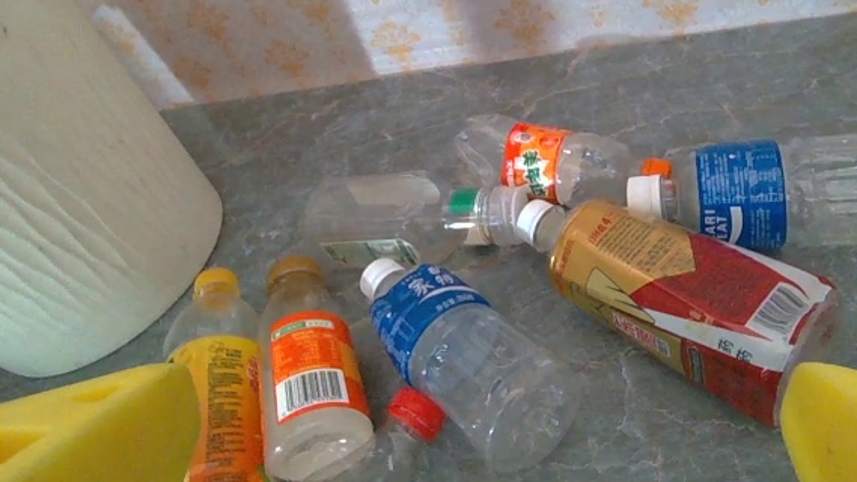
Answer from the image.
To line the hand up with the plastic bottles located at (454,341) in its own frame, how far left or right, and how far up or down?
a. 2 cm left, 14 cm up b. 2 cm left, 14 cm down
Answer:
b
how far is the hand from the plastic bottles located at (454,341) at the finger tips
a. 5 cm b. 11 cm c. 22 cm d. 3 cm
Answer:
c
